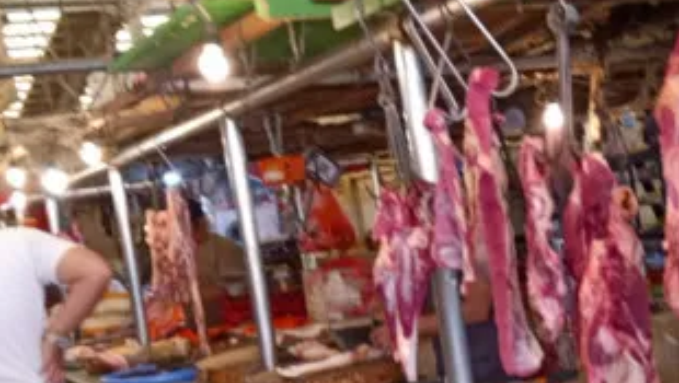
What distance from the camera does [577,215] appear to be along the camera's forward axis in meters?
2.79

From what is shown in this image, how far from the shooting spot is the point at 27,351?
4.93 metres

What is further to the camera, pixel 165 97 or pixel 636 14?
pixel 165 97

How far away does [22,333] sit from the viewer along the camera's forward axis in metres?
4.91

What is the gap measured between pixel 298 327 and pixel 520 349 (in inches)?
143

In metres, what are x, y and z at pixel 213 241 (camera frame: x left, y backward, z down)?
(0.90, -9.20, 0.37)

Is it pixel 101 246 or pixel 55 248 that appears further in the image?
pixel 101 246

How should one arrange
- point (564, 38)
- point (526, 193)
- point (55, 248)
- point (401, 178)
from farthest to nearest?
point (55, 248) > point (401, 178) > point (526, 193) > point (564, 38)

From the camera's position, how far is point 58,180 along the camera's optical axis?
28.1ft

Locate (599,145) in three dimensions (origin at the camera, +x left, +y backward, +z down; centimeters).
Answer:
(-77, -368, -14)

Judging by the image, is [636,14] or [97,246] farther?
[97,246]

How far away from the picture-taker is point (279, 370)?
4876 millimetres

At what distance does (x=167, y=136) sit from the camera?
5766mm

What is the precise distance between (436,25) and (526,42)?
98 centimetres

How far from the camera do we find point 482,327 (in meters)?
4.49

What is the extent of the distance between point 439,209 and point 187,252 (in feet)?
11.6

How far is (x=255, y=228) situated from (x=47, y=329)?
899mm

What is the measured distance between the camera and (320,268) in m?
6.99

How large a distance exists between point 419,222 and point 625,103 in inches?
138

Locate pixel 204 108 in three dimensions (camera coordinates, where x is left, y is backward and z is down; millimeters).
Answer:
(578, -5610, -358)

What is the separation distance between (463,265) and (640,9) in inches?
43.3

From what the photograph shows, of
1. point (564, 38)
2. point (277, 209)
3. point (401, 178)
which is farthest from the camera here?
point (277, 209)

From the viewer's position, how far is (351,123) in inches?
260
